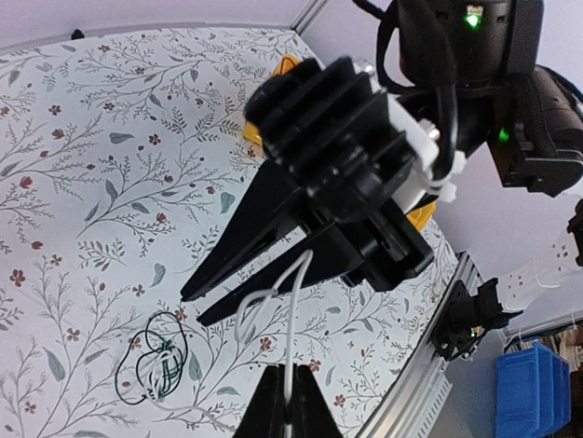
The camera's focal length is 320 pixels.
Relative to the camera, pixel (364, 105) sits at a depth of 6 cm.
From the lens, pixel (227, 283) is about 35 cm away.
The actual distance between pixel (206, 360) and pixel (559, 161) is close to 34 cm.
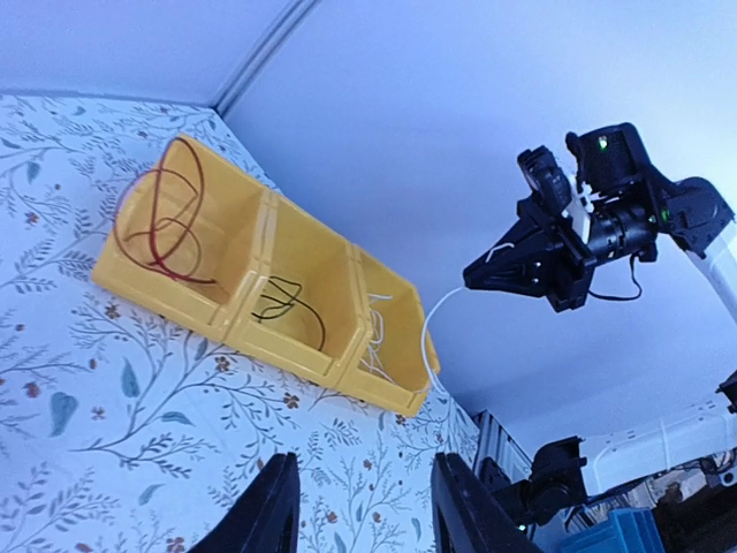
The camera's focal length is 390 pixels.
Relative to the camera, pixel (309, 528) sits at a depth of 27 cm.
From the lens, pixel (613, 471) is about 34 cm away.
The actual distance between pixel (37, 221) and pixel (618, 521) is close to 90 cm.
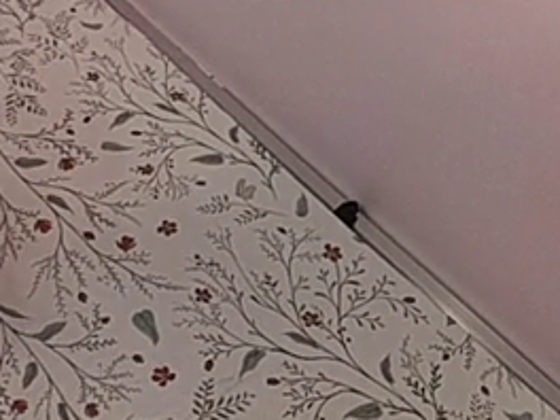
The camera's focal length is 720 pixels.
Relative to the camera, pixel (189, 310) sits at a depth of 57 cm.
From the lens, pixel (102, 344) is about 53 cm away.
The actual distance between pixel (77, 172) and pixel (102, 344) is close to 18 cm.
